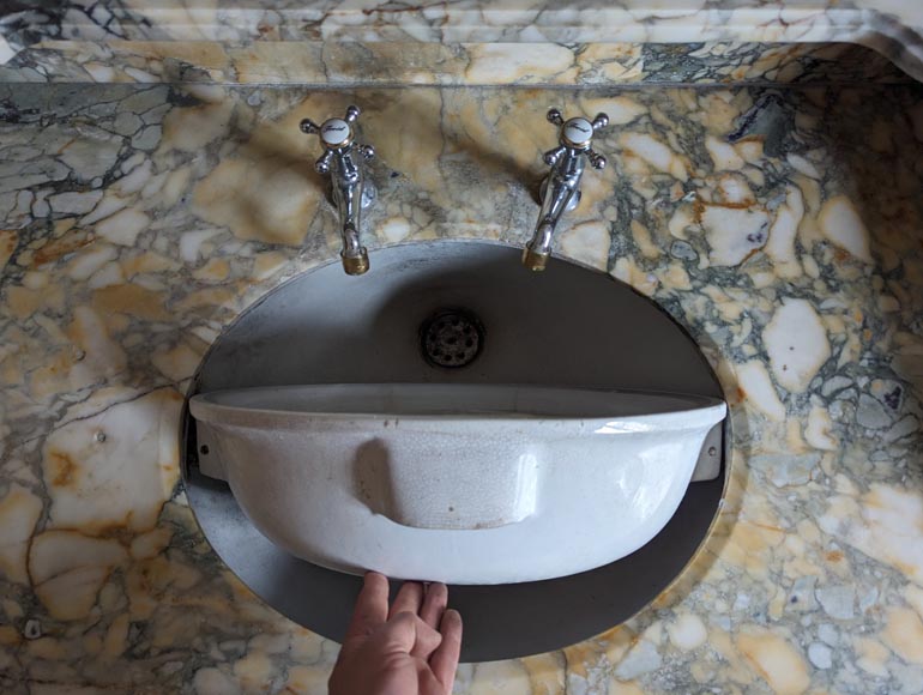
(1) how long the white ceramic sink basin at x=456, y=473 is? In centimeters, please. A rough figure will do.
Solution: 33 centimeters
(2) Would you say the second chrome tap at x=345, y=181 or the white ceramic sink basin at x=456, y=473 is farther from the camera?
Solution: the second chrome tap
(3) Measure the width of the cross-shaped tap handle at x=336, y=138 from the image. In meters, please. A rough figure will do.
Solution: 0.05 meters
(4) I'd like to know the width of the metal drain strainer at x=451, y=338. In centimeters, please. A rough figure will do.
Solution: 6 centimeters
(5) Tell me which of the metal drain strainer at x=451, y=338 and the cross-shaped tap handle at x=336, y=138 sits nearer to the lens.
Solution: the cross-shaped tap handle
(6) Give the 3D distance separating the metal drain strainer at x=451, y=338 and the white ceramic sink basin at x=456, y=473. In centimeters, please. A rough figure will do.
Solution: 37 centimeters
